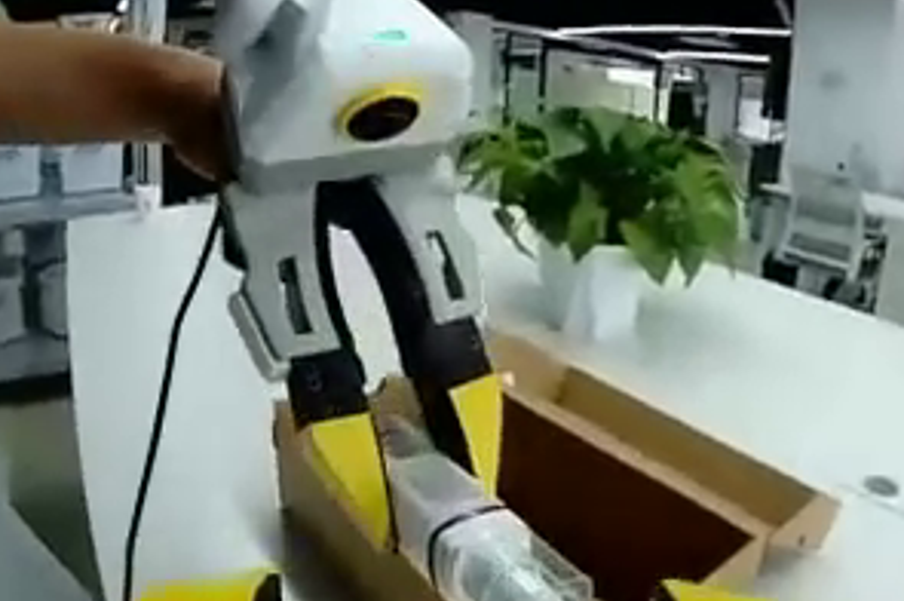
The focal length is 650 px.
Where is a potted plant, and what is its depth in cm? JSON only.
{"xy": [629, 200], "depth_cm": 76.3}
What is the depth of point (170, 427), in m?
0.538
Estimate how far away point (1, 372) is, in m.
1.866
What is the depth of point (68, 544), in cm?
132.9
